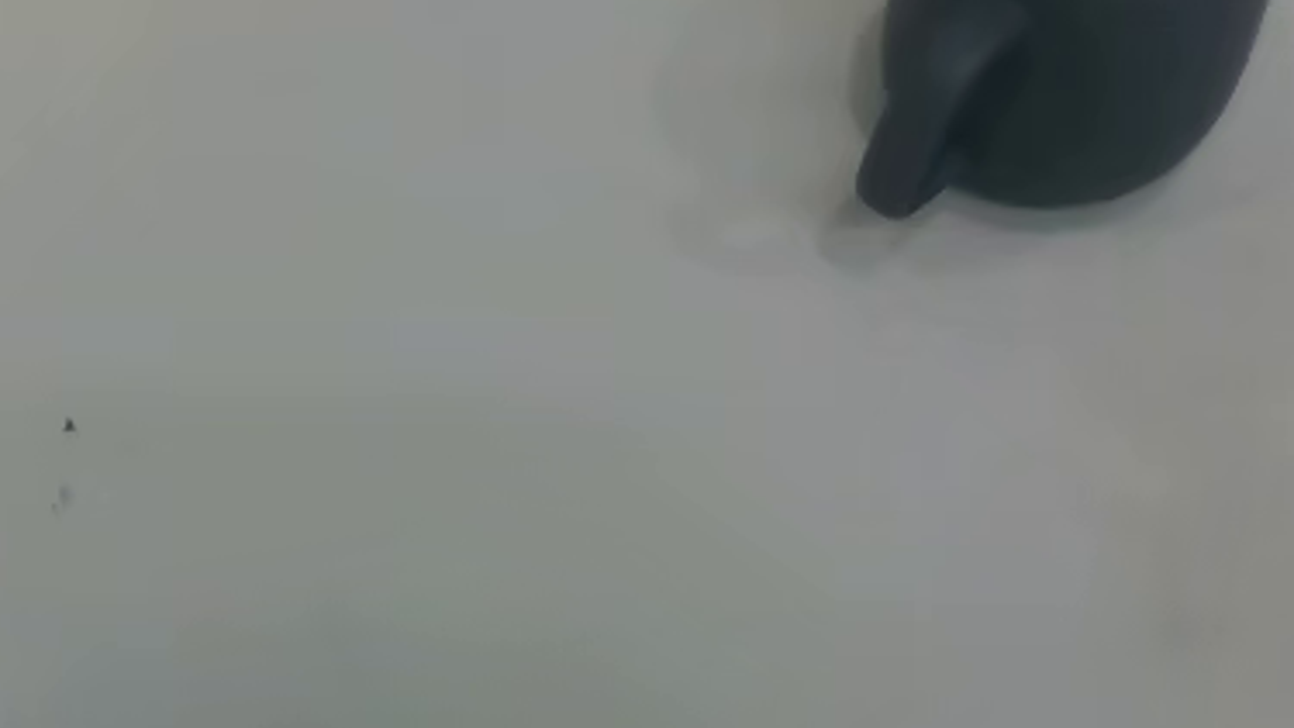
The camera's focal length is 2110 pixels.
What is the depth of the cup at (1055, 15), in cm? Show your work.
True size: about 9.2 cm
Endpoints: (885, 15), (1264, 15)
Size in the image = 1264 - 885 = 379 px
Depth = focal length * true size / size in the image = 2110 * 9.2 / 379 = 51.2 cm
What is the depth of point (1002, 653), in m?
0.518
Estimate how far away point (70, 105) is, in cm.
60.3
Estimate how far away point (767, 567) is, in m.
0.530
